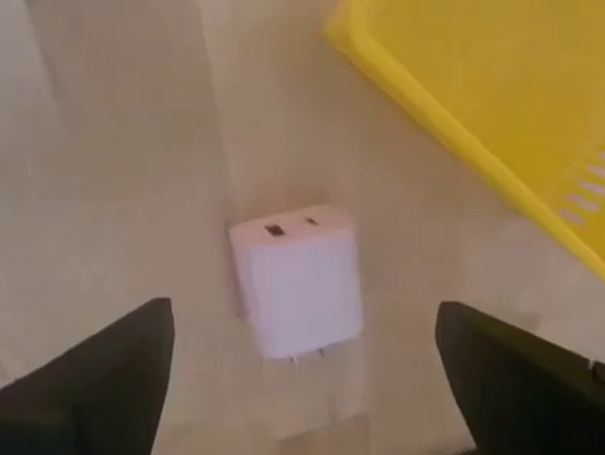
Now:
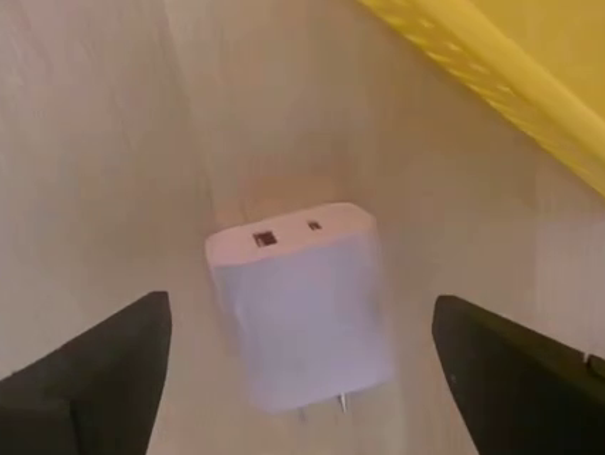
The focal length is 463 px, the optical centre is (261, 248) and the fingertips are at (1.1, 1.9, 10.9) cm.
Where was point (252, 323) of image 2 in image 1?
[267, 292]
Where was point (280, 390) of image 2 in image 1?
[282, 341]
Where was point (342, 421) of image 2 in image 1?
[321, 369]
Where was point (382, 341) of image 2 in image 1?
[355, 305]
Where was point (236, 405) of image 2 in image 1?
[241, 358]
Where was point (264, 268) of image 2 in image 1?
[279, 252]
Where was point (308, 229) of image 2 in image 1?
[307, 224]
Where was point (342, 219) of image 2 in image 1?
[331, 217]
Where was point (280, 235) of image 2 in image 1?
[286, 228]
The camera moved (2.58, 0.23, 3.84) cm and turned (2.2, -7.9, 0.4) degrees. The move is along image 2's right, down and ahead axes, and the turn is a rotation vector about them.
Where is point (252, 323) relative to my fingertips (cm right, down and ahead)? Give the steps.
Match in image 1: (267, 292)
Lens distortion: small
With the camera's turn undone = (267, 292) rotated by (-2.2, 7.9, -0.4) degrees = (332, 310)
Disparity in x = 332 - 252 = 80 px
Pixels from centre = 332 - 261 = 71 px
Depth = (focal length × move right - pixels from centre × move ahead) / disparity = (463 × 2.58 - 71 × 3.84) / 80 = (1194.54 - 272.64) / 80 = 921.9 / 80 = 11.5 cm
Right of the camera = (x - centre x) × depth / focal length = (252 - 261) × 11.5 / 463 = -0.2 cm
Down from the camera = (y - centre y) × depth / focal length = (323 - 248) × 11.5 / 463 = 1.9 cm
Offset = (right, down, depth) - fingertips = (-0.2, 1.9, 11.5) - (1.1, 1.9, 10.9) = (-1.3, 0.0, 0.6) cm
Would closing now pinch that exact spot? maybe
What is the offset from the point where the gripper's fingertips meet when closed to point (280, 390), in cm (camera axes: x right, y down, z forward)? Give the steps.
Match in image 1: (282, 341)
Lens distortion: small
With the camera's turn undone = (282, 341) rotated by (-2.2, 7.9, -0.4) degrees = (348, 361)
Disparity in x = 348 - 280 = 68 px
Pixels from centre = 348 - 261 = 87 px
Depth = (focal length × move right - pixels from centre × move ahead) / disparity = (463 × 2.58 - 87 × 3.84) / 68 = (1194.54 - 334.08) / 68 = 860.46 / 68 = 12.7 cm
Right of the camera = (x - centre x) × depth / focal length = (280 - 261) × 12.7 / 463 = 0.5 cm
Down from the camera = (y - centre y) × depth / focal length = (390 - 248) × 12.7 / 463 = 3.9 cm
Offset = (right, down, depth) - fingertips = (0.5, 3.9, 12.7) - (1.1, 1.9, 10.9) = (-0.6, 2.0, 1.8) cm
Would closing now pinch that exact spot? no
